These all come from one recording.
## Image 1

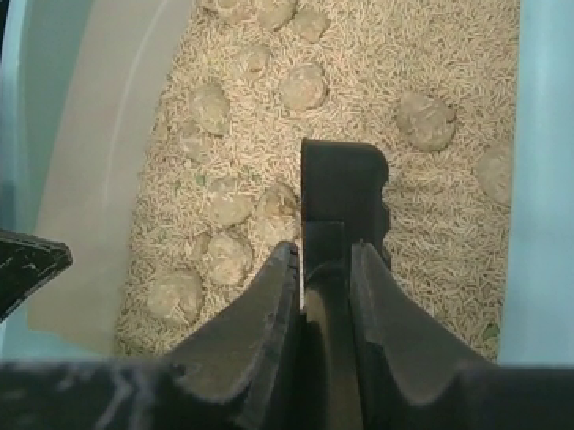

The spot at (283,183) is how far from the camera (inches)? Around 14.9 inches
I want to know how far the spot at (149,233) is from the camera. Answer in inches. Around 16.8 inches
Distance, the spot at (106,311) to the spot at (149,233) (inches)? Around 2.3 inches
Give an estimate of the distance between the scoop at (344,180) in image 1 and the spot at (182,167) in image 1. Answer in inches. Around 10.1 inches
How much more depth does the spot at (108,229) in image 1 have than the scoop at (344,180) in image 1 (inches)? Around 9.5 inches
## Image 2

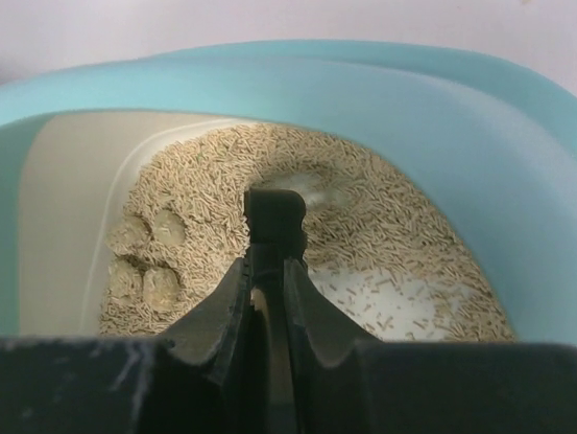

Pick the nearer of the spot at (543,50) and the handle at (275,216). The handle at (275,216)
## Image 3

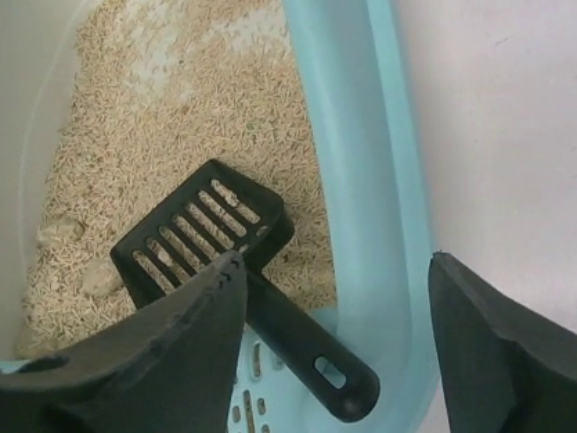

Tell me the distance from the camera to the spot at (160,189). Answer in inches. Around 16.0 inches
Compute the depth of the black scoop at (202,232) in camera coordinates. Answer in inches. Around 14.2 inches
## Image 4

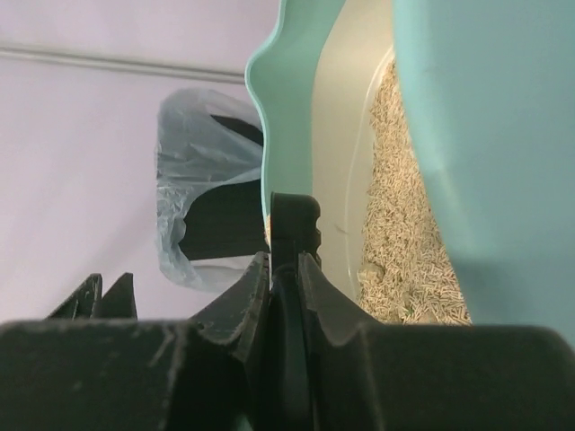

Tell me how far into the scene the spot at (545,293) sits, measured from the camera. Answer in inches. Around 4.6 inches
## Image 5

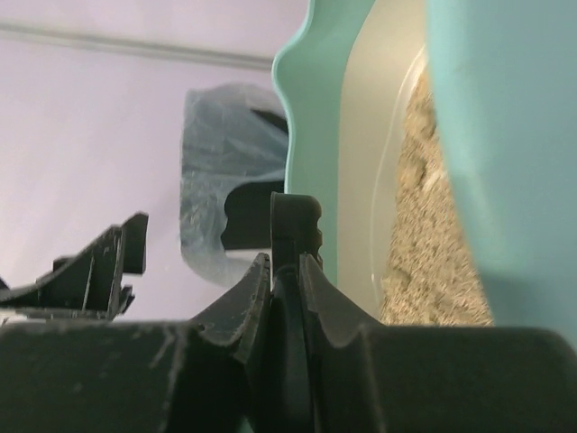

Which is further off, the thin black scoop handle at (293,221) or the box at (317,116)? The box
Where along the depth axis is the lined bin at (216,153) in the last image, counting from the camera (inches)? Around 15.6 inches
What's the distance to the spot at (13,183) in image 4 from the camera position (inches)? Around 30.2 inches
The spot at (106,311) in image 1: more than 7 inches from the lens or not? Yes
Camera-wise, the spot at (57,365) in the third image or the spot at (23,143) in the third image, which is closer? The spot at (57,365) in the third image
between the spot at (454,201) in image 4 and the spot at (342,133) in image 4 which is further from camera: The spot at (342,133) in image 4
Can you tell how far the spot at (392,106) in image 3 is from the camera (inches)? Around 10.8 inches
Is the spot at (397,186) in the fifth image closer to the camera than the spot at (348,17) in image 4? No
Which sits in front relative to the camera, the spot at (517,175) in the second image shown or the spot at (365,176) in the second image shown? The spot at (517,175) in the second image shown
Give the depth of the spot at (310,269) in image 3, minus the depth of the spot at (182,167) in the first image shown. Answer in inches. -2.5 inches
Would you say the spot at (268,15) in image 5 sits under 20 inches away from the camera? No
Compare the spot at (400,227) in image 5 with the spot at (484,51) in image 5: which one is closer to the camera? The spot at (484,51) in image 5
